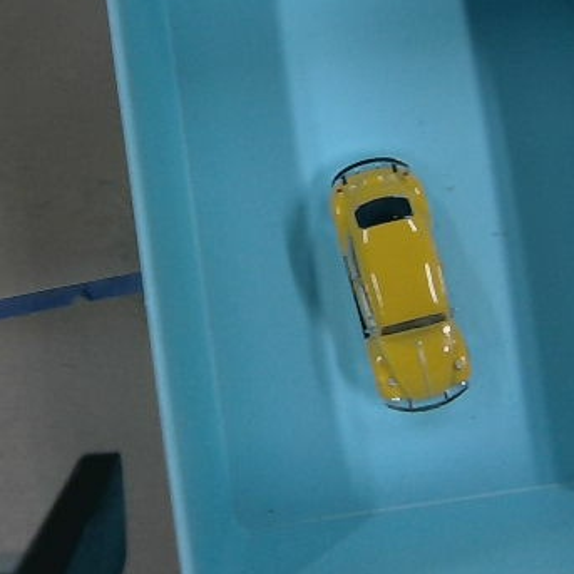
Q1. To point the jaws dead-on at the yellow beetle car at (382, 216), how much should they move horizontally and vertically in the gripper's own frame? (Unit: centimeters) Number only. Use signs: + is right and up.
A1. (2.7, 2.6)

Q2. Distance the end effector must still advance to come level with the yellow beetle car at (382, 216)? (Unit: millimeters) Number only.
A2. 209

